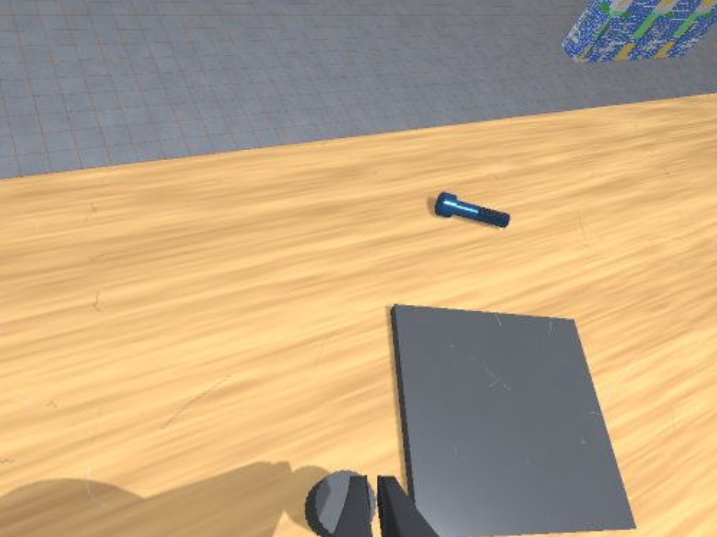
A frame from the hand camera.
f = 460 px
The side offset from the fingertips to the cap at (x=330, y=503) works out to 1.2 centimeters left.
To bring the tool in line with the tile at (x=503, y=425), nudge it right.
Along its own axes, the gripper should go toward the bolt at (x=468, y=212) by 5.9 centimeters right and 7.4 centimeters up.
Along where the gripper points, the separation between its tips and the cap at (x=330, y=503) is 1.9 centimeters.
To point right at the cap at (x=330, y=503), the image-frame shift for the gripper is down.
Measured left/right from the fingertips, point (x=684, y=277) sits 19.7 centimeters right.
